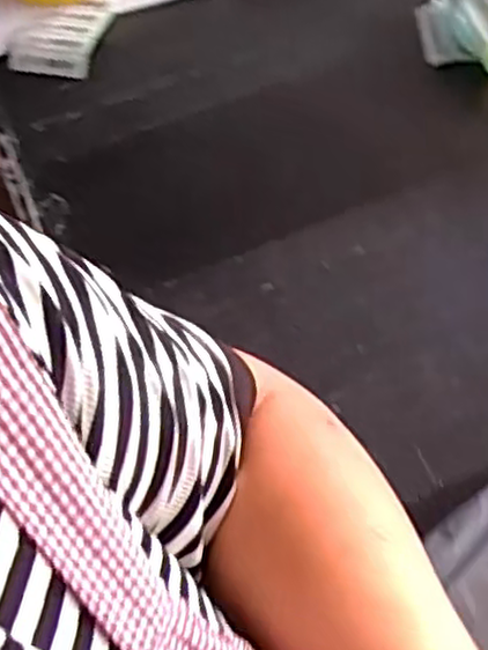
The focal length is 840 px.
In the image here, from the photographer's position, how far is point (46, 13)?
0.855 m

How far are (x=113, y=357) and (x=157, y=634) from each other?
102mm

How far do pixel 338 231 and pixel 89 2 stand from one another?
348 millimetres

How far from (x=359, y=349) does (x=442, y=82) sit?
0.966ft

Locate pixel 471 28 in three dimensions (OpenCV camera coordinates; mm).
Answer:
(198, -255, 741)

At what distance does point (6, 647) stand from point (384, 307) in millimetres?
465

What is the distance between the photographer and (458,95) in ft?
2.521

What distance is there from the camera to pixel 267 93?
0.784m

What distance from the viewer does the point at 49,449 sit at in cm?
26.7

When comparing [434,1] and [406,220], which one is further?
[434,1]

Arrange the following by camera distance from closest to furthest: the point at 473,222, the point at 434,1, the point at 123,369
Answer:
the point at 123,369 → the point at 473,222 → the point at 434,1

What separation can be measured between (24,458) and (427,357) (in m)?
0.415

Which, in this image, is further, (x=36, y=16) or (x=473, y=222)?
(x=36, y=16)

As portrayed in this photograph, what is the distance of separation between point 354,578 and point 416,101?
1.767 ft

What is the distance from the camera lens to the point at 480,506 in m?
0.523

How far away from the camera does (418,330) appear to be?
0.636 m

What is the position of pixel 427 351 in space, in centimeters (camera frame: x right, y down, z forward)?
(13.8, 2.0, 62.6)

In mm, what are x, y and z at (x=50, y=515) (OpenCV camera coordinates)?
(-59, 59, 263)

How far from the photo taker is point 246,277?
68.1 cm

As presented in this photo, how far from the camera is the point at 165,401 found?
1.127ft

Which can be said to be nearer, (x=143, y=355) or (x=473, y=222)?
(x=143, y=355)

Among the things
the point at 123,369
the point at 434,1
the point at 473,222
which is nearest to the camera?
the point at 123,369

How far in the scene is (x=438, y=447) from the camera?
1.894ft
